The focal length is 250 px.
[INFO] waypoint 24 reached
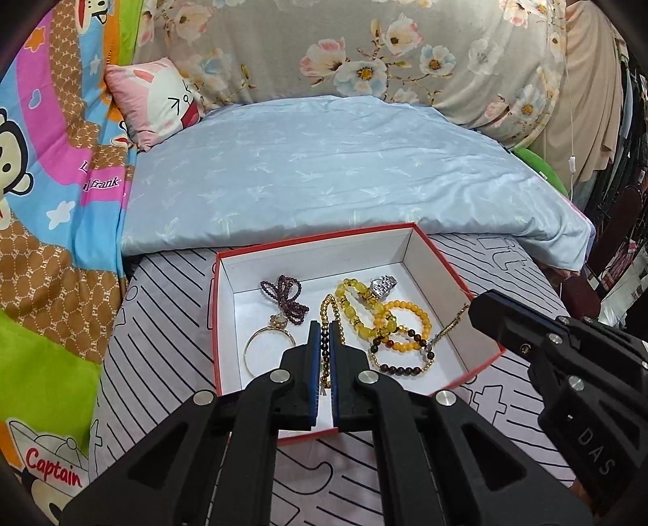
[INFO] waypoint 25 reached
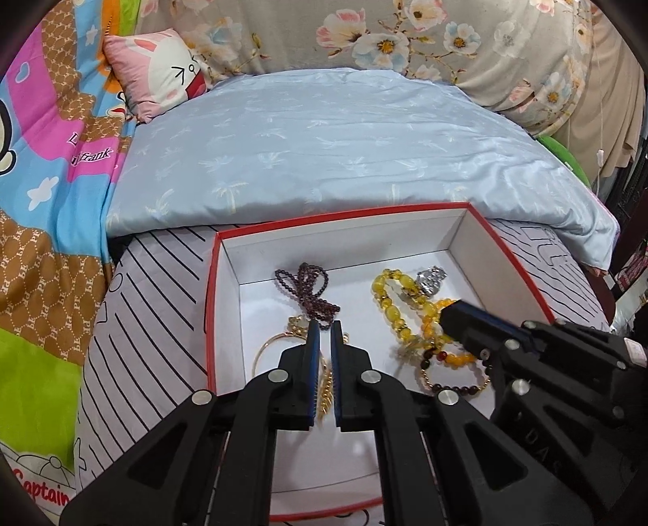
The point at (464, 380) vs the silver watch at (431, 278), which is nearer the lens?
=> point at (464, 380)
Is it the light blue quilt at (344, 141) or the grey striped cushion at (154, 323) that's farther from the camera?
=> light blue quilt
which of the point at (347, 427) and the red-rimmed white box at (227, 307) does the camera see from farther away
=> red-rimmed white box at (227, 307)
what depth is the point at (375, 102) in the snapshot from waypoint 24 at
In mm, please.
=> 856
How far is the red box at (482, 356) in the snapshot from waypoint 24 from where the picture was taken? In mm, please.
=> 188
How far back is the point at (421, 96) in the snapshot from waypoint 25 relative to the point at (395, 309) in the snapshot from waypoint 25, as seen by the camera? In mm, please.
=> 422
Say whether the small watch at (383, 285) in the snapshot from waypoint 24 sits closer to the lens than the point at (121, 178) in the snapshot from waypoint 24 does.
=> yes
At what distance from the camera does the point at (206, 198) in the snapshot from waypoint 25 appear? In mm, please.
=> 243
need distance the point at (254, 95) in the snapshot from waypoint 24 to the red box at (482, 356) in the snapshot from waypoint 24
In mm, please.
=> 1073
